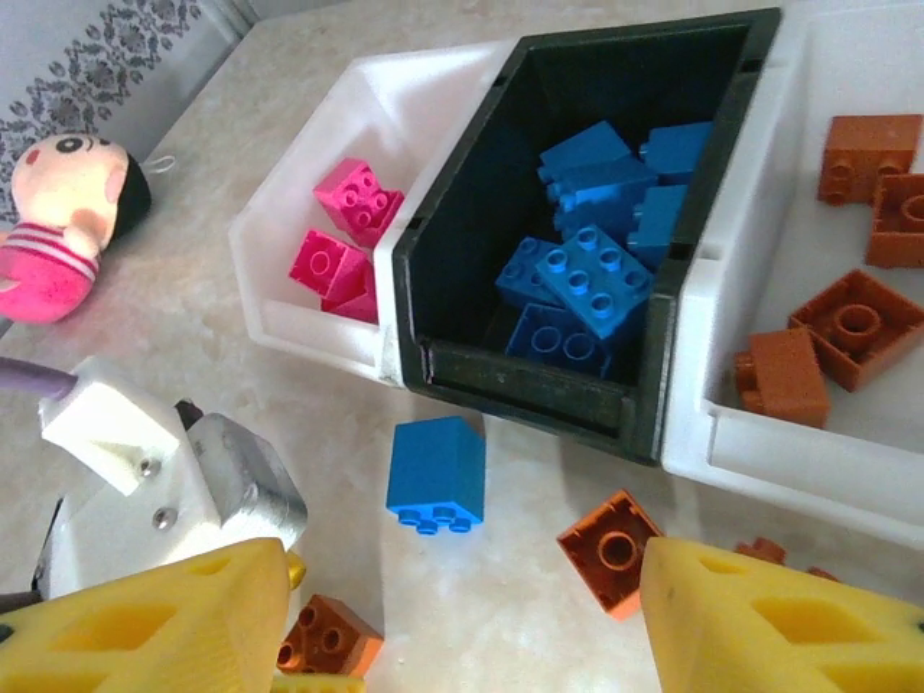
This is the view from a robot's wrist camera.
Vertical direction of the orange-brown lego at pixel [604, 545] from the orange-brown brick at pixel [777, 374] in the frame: down
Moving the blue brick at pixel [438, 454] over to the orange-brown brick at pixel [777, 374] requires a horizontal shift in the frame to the right.
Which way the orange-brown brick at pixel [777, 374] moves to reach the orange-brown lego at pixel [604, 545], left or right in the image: left.
